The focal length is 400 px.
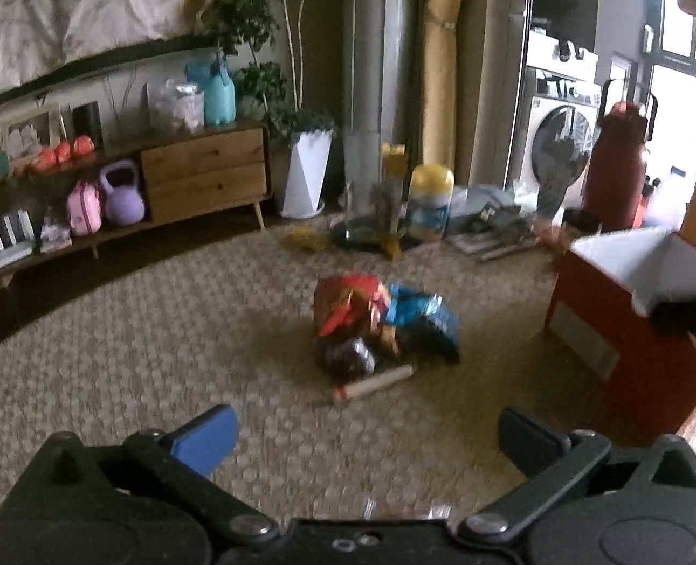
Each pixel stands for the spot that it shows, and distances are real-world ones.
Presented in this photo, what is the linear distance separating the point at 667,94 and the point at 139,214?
3130 millimetres

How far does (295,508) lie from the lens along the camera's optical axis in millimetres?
250

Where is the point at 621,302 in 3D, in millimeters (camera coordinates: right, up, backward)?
(250, -14, -307)

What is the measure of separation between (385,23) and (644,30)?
1877 millimetres

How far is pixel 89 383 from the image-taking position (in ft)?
1.13

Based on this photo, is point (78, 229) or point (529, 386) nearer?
point (529, 386)

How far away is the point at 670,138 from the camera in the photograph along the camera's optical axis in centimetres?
194.5

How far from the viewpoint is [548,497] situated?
60mm

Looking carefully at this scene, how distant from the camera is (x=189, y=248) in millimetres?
1555

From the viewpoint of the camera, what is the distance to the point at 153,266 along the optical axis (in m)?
0.54

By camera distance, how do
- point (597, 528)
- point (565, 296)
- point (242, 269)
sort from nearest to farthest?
point (597, 528) < point (565, 296) < point (242, 269)

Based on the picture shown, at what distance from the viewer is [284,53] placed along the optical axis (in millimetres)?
1504

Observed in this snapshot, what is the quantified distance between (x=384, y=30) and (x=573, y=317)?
1478 millimetres

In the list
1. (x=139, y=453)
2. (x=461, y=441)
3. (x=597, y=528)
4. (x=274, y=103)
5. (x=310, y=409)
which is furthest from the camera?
(x=274, y=103)

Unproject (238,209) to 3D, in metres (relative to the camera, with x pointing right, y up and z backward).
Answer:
(-0.504, 0.340, -1.779)

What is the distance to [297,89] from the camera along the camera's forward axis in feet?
5.21

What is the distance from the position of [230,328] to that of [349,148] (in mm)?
1492

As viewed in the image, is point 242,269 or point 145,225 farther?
point 145,225

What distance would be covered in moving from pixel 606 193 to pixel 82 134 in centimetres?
180.9

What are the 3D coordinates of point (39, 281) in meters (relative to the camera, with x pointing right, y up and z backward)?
(-1.376, 0.038, -1.402)

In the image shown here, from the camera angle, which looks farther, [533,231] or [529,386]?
[533,231]

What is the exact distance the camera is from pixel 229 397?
1.116 ft

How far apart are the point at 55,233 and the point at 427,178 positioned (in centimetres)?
150.0
